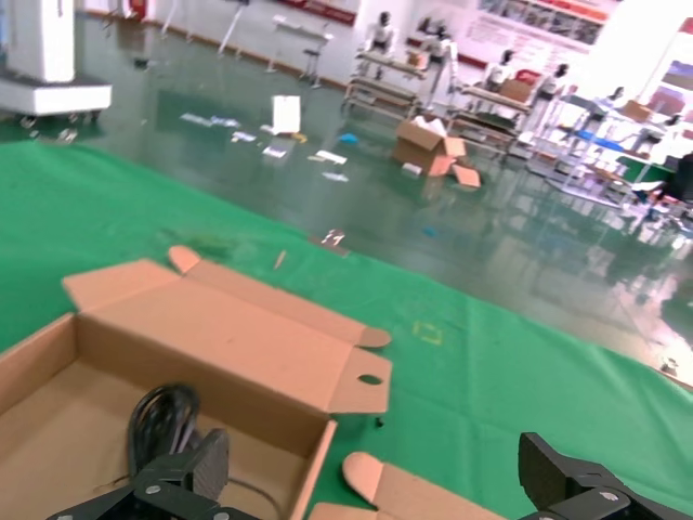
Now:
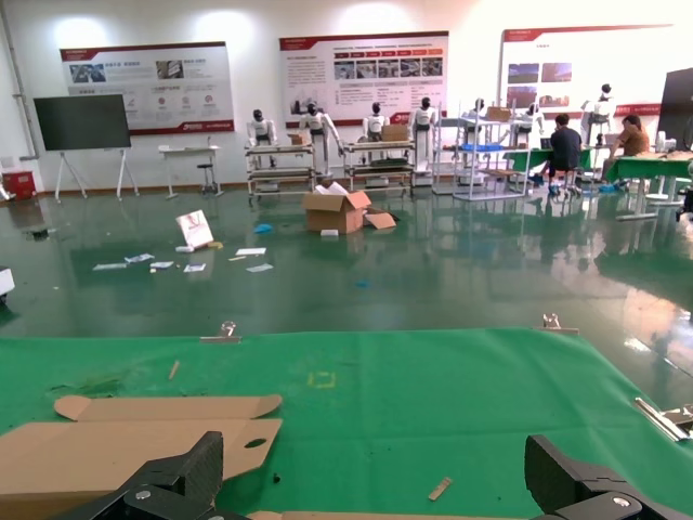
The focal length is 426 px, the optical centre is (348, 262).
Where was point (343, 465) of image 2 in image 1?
[448, 436]
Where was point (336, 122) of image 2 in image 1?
[459, 56]
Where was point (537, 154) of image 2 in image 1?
[656, 170]
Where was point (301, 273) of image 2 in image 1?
[370, 197]
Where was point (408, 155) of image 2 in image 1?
[518, 119]
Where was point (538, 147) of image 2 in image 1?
[660, 164]
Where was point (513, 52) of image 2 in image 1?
[683, 47]
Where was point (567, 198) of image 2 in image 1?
[664, 229]
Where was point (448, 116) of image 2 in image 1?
[578, 93]
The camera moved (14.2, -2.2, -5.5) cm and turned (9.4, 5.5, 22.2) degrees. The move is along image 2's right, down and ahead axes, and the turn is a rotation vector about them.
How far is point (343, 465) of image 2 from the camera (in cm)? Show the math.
Match in image 1: (448, 436)
Lens distortion: small
Without the rotation = (448, 436) rotated by (-9.4, -5.5, -22.2) degrees = (487, 469)
Parallax in x = 487 - 343 = 144 px
Pixels from centre = 487 - 348 = 139 px
Depth = (focal length * move right - pixels from centre * move ahead) / parallax = (426 * 14.2 - 139 * (-5.5)) / 144 = (6049.2 - (-764.5)) / 144 = 6813.7 / 144 = 47.3 cm
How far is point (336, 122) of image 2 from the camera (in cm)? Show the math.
Match in image 1: (459, 56)
Lens distortion: small
Without the rotation = (459, 56) rotated by (-9.4, -5.5, -22.2) degrees = (345, 120)
Parallax in x = 345 - 336 = 9 px, too small to triangulate
Estimated depth ≈ 631.5 cm
